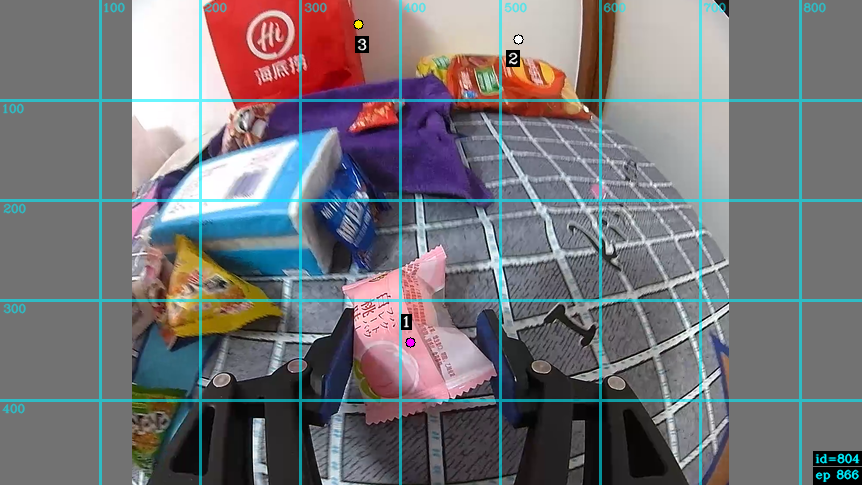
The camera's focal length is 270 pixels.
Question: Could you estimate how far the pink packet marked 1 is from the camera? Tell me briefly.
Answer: 9.3 cm, roughly.

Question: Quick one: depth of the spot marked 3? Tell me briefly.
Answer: 35.2 cm, roughly.

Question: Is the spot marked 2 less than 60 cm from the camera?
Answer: Yes.

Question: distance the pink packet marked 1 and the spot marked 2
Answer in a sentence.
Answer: They're about 56.7 cm apart.

